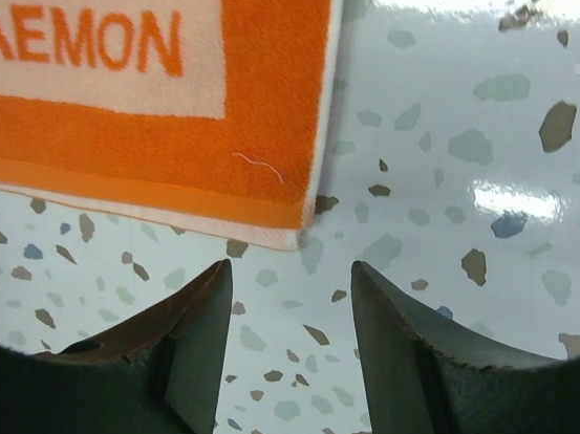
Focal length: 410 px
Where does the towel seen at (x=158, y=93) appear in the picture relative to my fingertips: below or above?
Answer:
above
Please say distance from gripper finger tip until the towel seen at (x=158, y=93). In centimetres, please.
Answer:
roughly 11.9 cm
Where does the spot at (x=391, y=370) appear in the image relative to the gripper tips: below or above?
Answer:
below
